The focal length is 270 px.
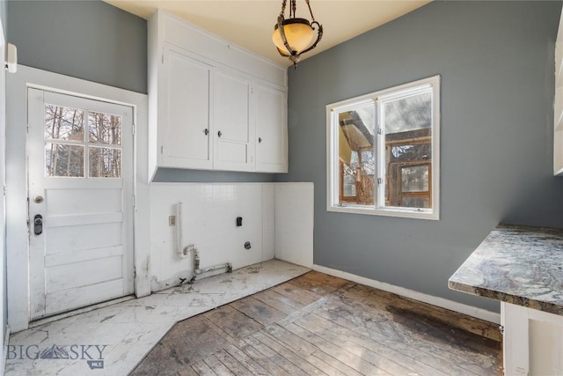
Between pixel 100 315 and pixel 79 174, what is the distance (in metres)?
1.24

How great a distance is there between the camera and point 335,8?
2508 millimetres

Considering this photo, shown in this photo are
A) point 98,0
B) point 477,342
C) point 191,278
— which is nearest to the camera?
point 477,342

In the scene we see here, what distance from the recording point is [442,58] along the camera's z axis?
2.41 m

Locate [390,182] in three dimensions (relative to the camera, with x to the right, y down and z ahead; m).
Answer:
(1.16, -0.06, 2.85)

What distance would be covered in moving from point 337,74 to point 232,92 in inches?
49.9

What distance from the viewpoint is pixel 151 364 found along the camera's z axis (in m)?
1.70

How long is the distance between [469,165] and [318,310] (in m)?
1.82

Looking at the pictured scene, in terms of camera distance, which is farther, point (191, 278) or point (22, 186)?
point (191, 278)

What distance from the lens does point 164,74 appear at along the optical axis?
2572 mm

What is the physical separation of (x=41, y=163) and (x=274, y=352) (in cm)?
236

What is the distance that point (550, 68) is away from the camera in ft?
6.29

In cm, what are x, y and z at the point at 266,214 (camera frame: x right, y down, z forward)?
(-21, 38, 389)

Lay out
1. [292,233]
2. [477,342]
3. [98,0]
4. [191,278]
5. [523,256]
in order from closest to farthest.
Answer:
[523,256]
[477,342]
[98,0]
[191,278]
[292,233]

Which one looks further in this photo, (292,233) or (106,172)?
(292,233)

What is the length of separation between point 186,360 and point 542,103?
308cm

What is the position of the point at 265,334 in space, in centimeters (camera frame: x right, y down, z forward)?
(-12, 112, 205)

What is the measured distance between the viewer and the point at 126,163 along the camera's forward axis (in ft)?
8.64

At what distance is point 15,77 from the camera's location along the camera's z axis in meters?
2.01

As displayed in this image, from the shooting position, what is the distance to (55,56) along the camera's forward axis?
7.20ft

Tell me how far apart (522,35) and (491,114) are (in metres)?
0.59

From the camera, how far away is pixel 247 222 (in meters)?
3.66

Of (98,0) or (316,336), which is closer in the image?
(316,336)
